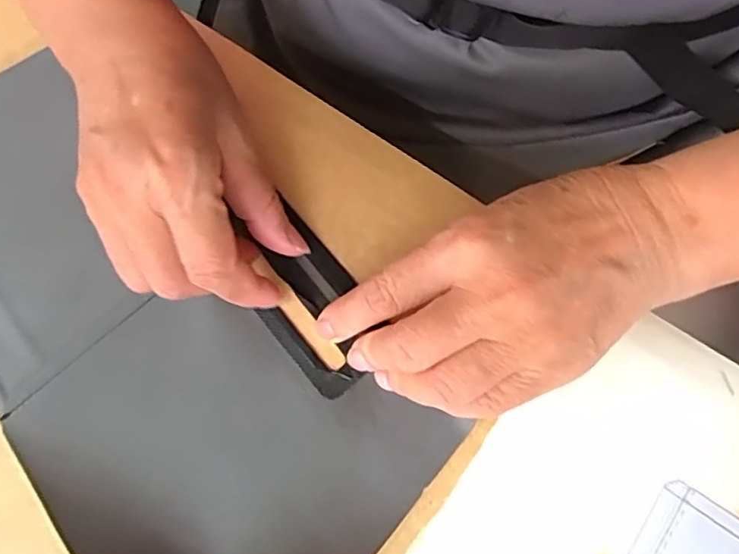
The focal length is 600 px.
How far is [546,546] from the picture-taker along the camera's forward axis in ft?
0.893

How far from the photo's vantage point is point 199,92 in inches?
9.00

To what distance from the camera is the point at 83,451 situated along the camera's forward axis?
0.903 ft

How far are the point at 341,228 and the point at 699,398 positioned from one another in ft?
0.586

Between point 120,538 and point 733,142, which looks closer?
point 733,142

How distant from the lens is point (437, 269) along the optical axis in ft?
0.777

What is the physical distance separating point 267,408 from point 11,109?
202mm

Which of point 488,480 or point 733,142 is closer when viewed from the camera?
point 733,142

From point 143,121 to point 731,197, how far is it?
22.2 cm

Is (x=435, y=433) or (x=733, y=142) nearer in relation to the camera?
(x=733, y=142)

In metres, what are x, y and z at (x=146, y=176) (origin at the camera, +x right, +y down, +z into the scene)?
(-0.083, -0.038, 0.215)

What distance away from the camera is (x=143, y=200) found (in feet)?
0.726

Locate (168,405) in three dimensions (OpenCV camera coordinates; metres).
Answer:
(-0.094, 0.058, 0.282)

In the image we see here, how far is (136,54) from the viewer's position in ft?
0.731

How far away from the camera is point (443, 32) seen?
0.285 metres

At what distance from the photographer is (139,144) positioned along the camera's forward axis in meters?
0.215

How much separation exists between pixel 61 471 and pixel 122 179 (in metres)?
0.141

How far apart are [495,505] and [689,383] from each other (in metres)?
0.103

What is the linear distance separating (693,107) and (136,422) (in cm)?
34.0

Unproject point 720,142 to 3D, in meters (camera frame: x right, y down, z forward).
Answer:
(0.138, -0.054, 0.235)

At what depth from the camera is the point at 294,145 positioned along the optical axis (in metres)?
0.293
